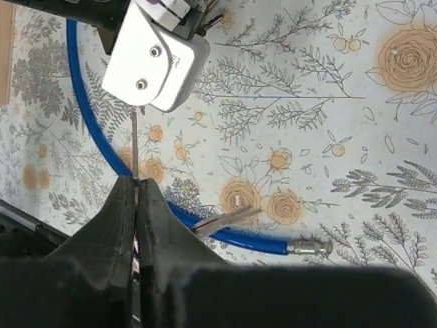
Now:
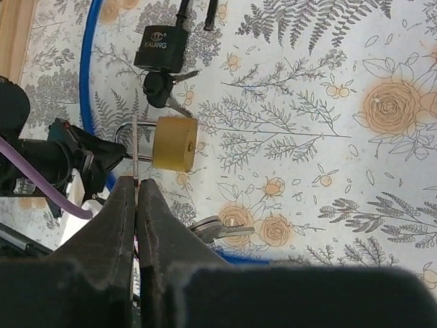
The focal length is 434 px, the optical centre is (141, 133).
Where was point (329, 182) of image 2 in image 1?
[342, 151]
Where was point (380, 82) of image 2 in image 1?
[398, 30]
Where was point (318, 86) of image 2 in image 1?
[324, 39]
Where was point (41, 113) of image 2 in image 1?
[35, 89]
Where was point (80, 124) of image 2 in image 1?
[74, 99]
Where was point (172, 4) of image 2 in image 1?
out of view
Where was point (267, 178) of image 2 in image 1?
[272, 149]
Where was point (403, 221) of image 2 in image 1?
[430, 194]
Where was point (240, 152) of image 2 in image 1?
[241, 121]
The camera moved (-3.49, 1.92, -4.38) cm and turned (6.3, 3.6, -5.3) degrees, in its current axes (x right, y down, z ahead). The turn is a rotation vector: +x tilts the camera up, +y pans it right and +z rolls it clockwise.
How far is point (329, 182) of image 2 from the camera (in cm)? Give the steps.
Same point in image 1: (342, 151)
Lens distortion: small
Without the rotation = (342, 151) rotated by (-6.3, -3.6, 5.3) degrees = (307, 215)
Parallax in y = 215 - 182 = 33 px
Pixels from centre = 215 - 133 = 82 px
Depth = (focal length · move down - pixels from centre · move ahead) / parallax = (434 · 1.92 - 82 · (-4.38)) / 33 = (833.28 - (-359.16)) / 33 = 1192.44 / 33 = 36.1 cm
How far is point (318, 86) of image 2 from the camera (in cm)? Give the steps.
Same point in image 1: (324, 39)
Lens distortion: small
Without the rotation = (324, 39) rotated by (-6.3, -3.6, 5.3) degrees = (296, 105)
Parallax in x = 296 - 318 = -22 px
Pixels from centre = 296 - 141 = 155 px
Depth = (focal length · move right - pixels from centre · move ahead) / parallax = (434 · (-3.49) - 155 · (-4.38)) / (-22) = (-1514.66 - (-678.9)) / (-22) = -835.76 / (-22) = 38.0 cm
